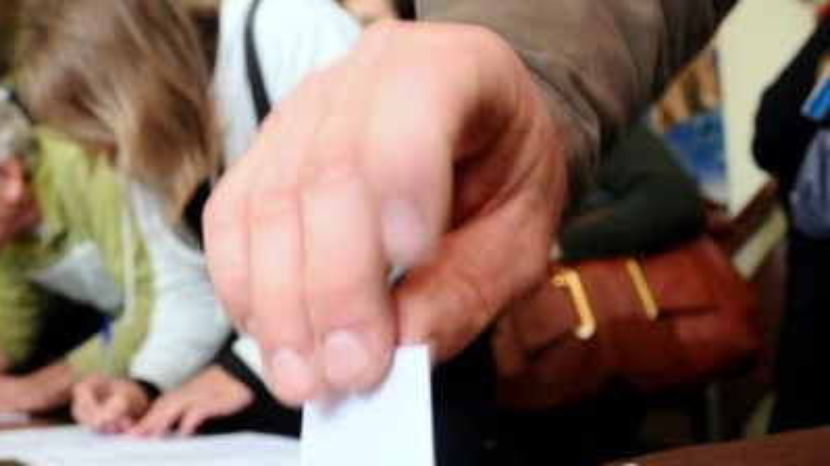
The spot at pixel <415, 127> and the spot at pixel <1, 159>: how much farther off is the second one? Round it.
Roughly 145 centimeters
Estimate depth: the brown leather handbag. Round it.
Roughly 266 centimeters
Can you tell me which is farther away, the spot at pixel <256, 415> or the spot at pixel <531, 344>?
The spot at pixel <531, 344>
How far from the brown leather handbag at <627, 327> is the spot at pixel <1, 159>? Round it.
Roughly 83 centimeters
